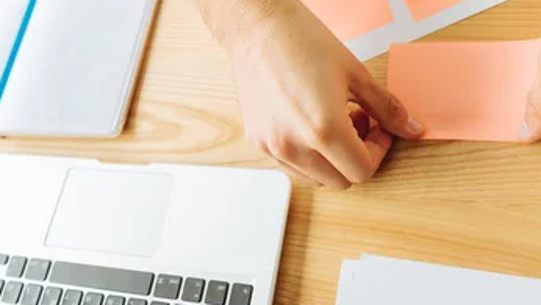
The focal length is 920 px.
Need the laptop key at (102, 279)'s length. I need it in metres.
Somewhere around 0.081 metres.
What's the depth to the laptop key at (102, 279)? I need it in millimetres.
Maybe 738 millimetres.
